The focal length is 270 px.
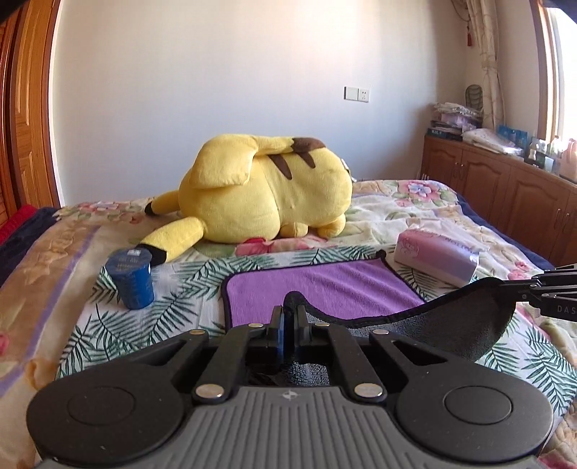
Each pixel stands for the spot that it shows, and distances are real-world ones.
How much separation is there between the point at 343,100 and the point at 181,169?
104.3 centimetres

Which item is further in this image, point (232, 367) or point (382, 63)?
point (382, 63)

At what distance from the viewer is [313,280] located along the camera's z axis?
400mm

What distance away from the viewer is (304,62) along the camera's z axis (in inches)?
49.84

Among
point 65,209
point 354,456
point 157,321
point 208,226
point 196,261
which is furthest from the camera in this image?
point 65,209

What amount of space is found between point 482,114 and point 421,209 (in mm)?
1305

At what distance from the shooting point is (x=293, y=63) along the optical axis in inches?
49.52

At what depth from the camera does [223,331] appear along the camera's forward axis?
304 mm

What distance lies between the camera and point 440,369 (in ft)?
0.211

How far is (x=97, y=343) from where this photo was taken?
0.251 m

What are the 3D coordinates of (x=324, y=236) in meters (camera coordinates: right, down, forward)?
(0.075, -0.032, 0.611)

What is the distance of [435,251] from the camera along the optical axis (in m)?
0.412

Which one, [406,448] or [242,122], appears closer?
[406,448]

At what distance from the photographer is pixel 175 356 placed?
0.075 metres

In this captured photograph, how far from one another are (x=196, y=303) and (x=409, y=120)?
180.7 cm

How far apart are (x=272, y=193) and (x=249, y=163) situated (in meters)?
0.080

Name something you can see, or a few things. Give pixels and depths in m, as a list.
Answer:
- blue cup [132, 277]: 0.296 m
- pink tissue pack [436, 260]: 0.414 m
- yellow plush toy [267, 201]: 0.530 m
- wooden cabinet [505, 194]: 1.065 m

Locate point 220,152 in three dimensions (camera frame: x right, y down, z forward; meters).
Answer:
(-0.135, -0.183, 0.471)
